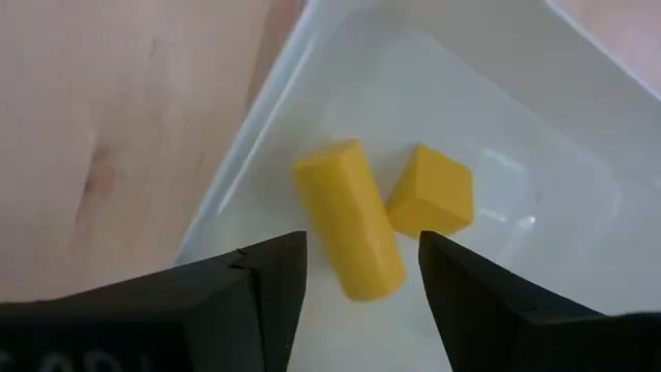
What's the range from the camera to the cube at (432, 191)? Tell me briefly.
Maybe 5.9 in.

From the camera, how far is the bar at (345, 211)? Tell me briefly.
The depth is 5.2 in.

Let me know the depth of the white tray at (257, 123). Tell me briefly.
6.0 in.

